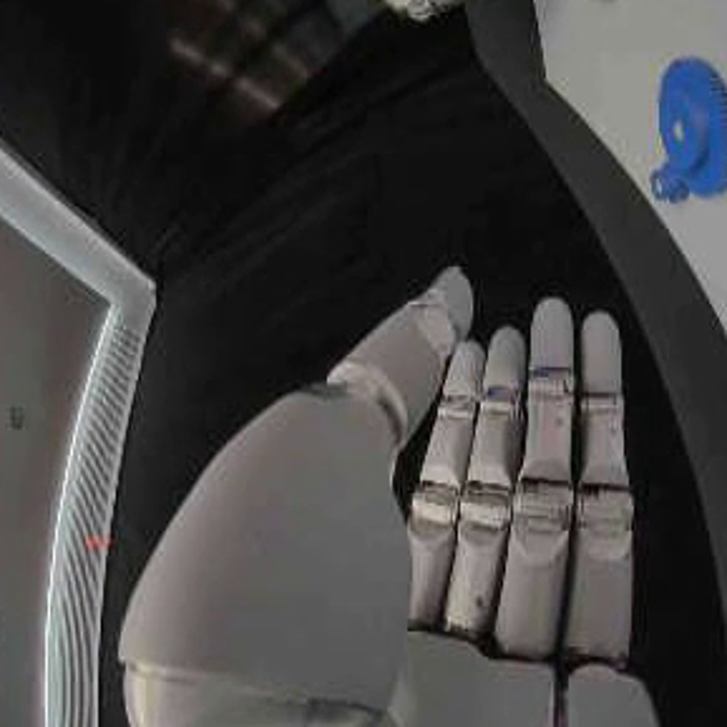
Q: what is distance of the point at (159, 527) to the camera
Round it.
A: 102 cm
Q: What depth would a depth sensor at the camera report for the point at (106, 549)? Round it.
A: 121 cm
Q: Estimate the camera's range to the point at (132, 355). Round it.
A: 152 cm
